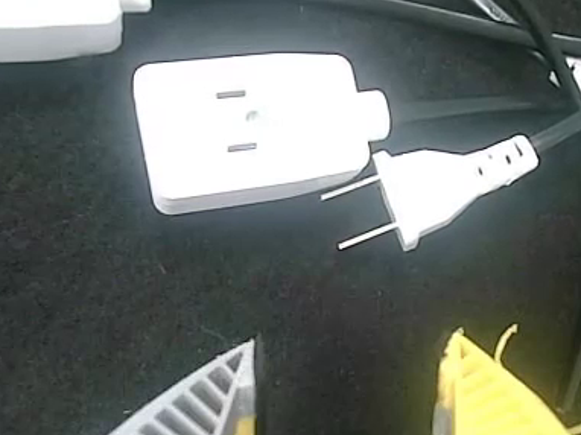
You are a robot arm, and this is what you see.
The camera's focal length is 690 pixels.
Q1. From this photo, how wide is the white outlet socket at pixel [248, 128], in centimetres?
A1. 3.2 centimetres wide.

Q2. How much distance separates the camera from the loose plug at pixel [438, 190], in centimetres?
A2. The depth is 16.4 centimetres.

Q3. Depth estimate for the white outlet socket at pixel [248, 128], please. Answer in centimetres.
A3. Roughly 15.0 centimetres from the viewpoint.

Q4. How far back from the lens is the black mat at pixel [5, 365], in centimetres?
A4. It's 15.4 centimetres away.

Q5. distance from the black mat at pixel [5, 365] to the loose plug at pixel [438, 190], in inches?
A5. approx 4.2 inches

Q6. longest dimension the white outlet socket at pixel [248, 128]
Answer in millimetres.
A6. 56 millimetres or so.

